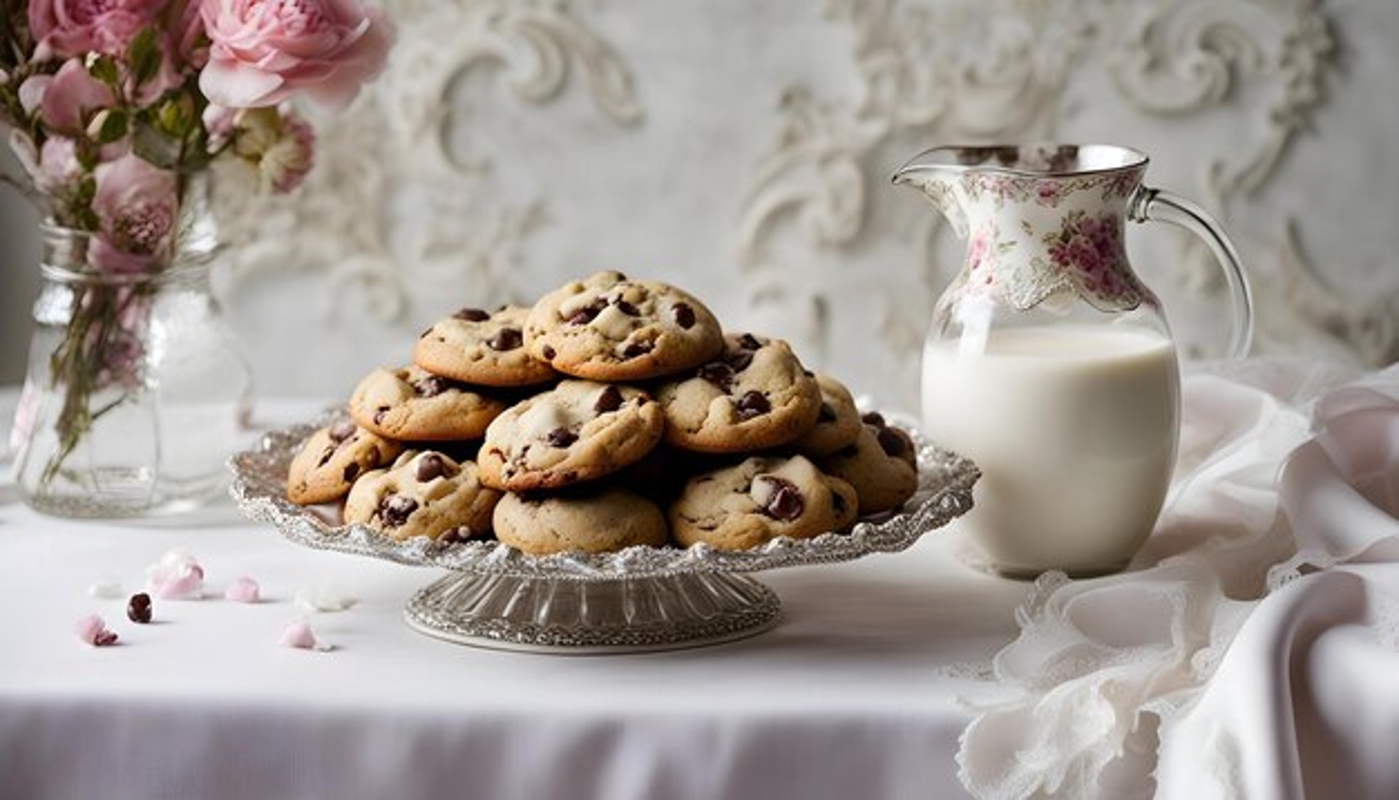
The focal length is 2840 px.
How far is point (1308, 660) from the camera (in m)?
1.01
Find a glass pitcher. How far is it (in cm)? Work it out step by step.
Position in the image: (1055, 351)
Opposite edges: (1042, 146), (1073, 575)
Span in the image = √((1073 - 1042)² + (575 - 146)²) = 430 px
Physical span ≈ 17.3 cm
Distance from the camera = focal length × physical span / span in the image = 2840 × 17.3 / 430 = 114.3 cm
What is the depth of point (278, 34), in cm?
117.6
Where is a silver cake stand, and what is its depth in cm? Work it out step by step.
Position in the image: (593, 582)
Opposite edges: (238, 501), (968, 508)
Span in the image = √((968 - 238)² + (508 - 501)²) = 730 px
Physical span ≈ 27.6 cm
Distance from the camera = focal length × physical span / span in the image = 2840 × 27.6 / 730 = 107.4 cm
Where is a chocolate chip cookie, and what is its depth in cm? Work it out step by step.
Position in the image: (622, 329)
Opposite edges: (526, 327), (722, 331)
Span in the image = √((722 - 526)² + (331 - 327)²) = 196 px
Physical span ≈ 7.4 cm
Distance from the camera = focal length × physical span / span in the image = 2840 × 7.4 / 196 = 107.2 cm
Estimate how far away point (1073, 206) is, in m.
1.14
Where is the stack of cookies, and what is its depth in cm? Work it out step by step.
Position in the image: (604, 434)
Opposite edges: (313, 434), (908, 439)
Span in the image = √((908 - 313)² + (439 - 434)²) = 595 px
Physical span ≈ 22.1 cm
Distance from the camera = focal length × physical span / span in the image = 2840 × 22.1 / 595 = 105.5 cm
